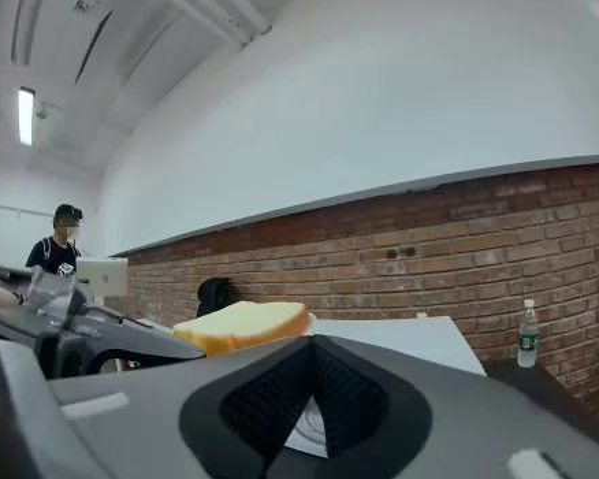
The distance between the lens and the spot at x=345, y=63 is 76.6 cm.
Along the camera's viewing axis, the spot at x=275, y=200 is 87.5 cm out.
Checking the spot at x=167, y=119 against the spot at x=451, y=63, the farther from the camera turns out to be the spot at x=167, y=119.
The distance from the camera to the spot at x=469, y=245 is 60.2 cm.
From the viewpoint of this photo, the spot at x=424, y=97 is 58.9 cm away.
